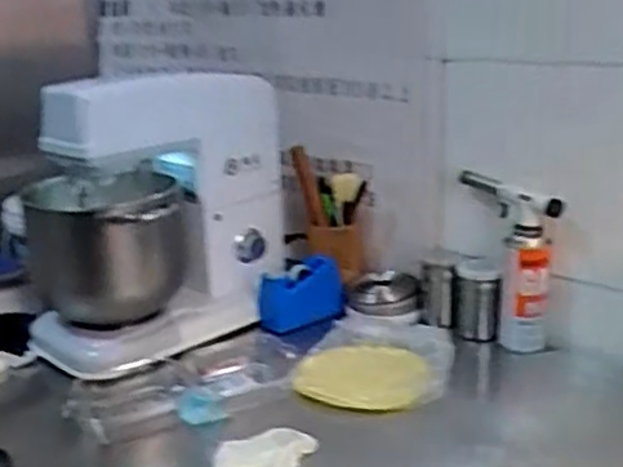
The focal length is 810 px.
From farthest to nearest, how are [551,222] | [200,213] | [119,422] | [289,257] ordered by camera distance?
[289,257], [200,213], [551,222], [119,422]

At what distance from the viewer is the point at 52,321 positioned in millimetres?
1164

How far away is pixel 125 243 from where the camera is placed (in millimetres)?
1069

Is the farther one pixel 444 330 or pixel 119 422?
pixel 444 330

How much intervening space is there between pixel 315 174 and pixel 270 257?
160 millimetres

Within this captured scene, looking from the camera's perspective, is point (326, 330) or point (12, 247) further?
point (12, 247)

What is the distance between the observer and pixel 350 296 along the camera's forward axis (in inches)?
49.93

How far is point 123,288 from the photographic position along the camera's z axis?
1106 millimetres

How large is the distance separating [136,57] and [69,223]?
53.0cm

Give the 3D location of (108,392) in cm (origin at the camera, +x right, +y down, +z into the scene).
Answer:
(-27.1, 21.3, 107.5)

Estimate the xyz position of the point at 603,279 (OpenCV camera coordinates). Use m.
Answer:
(0.390, 0.061, 1.085)

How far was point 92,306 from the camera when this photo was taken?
1.117 metres

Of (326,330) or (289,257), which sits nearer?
(326,330)

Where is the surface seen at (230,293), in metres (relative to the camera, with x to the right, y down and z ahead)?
(-0.127, 0.093, 1.254)

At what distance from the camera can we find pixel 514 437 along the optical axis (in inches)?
37.60

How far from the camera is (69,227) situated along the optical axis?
1069 mm

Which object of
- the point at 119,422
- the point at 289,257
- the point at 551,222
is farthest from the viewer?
the point at 289,257

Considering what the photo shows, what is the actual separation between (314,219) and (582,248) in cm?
44.9

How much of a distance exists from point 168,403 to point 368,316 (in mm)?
347

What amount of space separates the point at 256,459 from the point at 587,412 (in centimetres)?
43.3

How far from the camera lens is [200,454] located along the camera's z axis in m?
0.922

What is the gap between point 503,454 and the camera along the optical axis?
0.932 m

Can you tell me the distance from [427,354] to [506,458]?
207mm
